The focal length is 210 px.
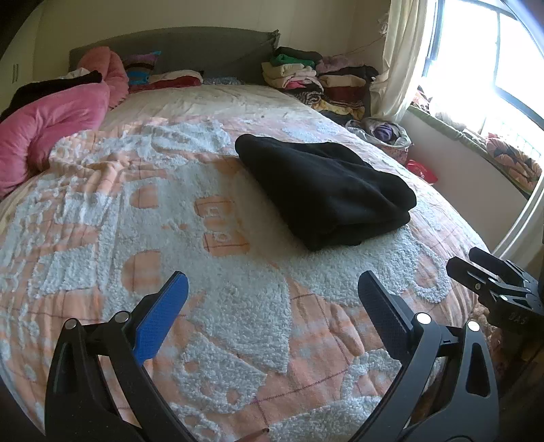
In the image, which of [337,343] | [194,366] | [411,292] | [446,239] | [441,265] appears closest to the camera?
[194,366]

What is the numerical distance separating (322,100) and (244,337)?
1.77m

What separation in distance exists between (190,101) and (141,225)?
871mm

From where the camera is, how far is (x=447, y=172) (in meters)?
1.21

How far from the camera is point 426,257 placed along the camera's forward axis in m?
0.24

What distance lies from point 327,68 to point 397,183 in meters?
1.75

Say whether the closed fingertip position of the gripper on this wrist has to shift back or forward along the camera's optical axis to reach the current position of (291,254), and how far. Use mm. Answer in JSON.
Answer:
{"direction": "forward", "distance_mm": 83}

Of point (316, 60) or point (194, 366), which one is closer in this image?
point (194, 366)

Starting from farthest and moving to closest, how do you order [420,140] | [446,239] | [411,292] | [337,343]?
[420,140], [446,239], [411,292], [337,343]

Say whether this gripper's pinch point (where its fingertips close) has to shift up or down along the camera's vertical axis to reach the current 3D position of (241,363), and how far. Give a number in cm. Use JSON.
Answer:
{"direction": "down", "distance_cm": 7.1}

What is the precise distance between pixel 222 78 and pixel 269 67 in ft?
1.44

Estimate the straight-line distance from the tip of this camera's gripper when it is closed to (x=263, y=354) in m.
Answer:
0.07

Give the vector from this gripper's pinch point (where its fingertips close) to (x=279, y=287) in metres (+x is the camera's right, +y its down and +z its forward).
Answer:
(0.008, 0.028, 0.048)

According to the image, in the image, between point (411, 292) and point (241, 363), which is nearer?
point (241, 363)

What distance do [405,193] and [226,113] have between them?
25.49 inches

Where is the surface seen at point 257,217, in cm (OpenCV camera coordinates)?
(-1.6, 0.0, 25.5)

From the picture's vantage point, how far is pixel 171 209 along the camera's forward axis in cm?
24.1

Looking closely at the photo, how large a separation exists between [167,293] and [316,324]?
0.411 feet

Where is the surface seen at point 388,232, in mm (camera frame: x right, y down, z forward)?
(164, 21, 262)

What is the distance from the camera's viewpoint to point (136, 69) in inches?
43.32

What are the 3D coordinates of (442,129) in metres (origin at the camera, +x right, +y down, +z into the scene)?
(1.402, -0.719, 1.179)

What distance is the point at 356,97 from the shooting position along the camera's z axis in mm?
1596

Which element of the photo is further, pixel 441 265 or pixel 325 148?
pixel 325 148

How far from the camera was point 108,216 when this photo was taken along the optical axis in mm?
208

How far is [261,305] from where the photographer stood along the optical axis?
162 millimetres

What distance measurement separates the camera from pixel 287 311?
0.16 metres

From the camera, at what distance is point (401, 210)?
249mm
